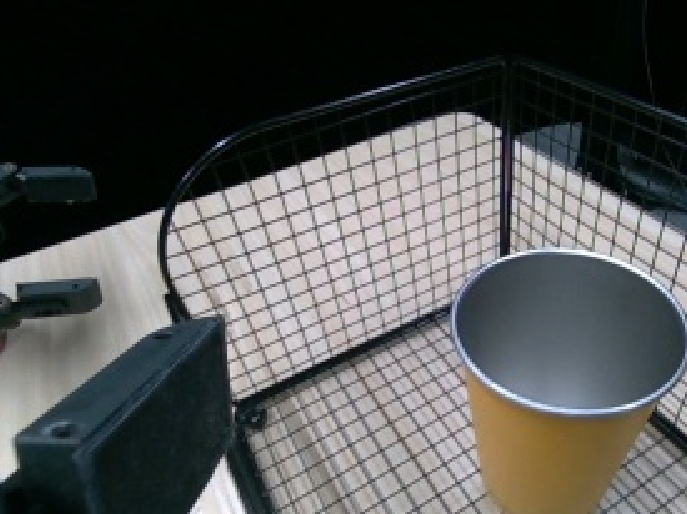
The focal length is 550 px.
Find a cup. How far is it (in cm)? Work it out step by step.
Location: (570, 330)
Edges: (482, 473), (616, 260)
Apparent size = √((616 − 482)² + (473 − 260)²) = 252 px
Actual size ≈ 10.9 cm
Depth = focal length × actual size ÷ apparent size = 550 × 10.9 ÷ 252 = 23.8 cm
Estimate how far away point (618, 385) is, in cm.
24.5
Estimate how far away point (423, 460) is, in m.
0.292
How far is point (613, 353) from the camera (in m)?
0.241
